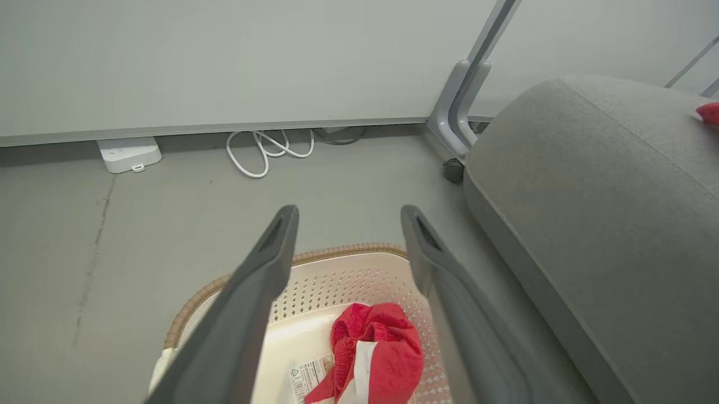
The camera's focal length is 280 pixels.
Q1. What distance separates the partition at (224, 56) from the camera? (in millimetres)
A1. ~446 mm.

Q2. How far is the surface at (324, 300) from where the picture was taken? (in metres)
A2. ~0.392 m.

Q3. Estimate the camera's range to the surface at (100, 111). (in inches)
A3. ~17.1 in.

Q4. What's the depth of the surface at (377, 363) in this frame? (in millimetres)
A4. ~285 mm.

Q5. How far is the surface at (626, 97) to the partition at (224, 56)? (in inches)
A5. ~24.1 in.

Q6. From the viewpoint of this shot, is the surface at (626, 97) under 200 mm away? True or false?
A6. False.

